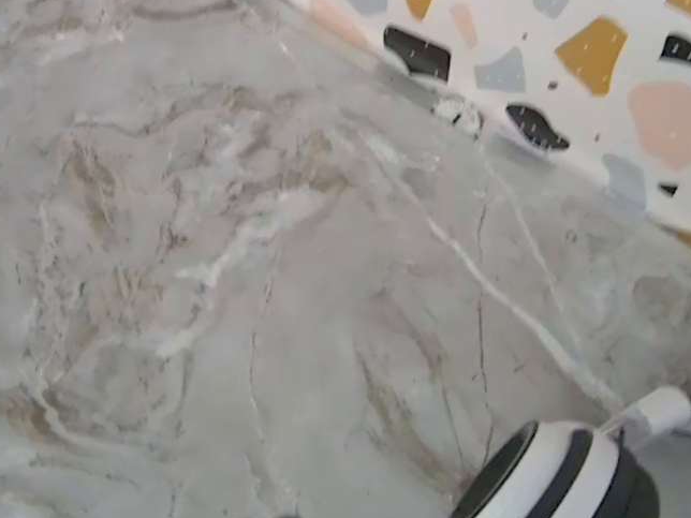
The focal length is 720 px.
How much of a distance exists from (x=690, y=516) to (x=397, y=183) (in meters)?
0.232

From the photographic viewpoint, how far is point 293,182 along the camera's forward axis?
473 millimetres

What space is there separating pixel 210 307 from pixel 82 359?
0.076 m

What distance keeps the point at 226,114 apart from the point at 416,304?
175mm

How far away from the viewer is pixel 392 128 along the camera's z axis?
1.667ft

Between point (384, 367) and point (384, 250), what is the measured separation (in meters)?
0.071

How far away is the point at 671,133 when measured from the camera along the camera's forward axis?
1.583 ft

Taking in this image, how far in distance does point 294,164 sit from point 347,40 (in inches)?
5.45

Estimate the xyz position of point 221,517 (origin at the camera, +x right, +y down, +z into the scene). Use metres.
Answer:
(-0.064, 0.117, 0.377)

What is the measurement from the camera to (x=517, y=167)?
51.4 cm

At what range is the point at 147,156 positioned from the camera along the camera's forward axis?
1.514 ft

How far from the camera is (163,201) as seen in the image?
0.448 metres

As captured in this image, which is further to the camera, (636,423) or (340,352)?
(340,352)

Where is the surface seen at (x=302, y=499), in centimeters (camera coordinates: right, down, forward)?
(-2.5, 11.1, 38.8)

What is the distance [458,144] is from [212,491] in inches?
10.62

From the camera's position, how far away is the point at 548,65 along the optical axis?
1.617 feet

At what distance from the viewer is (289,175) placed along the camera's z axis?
0.474 metres

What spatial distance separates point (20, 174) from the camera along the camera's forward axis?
1.441ft

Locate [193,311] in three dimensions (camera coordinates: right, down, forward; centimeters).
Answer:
(-9.0, 2.7, 42.1)
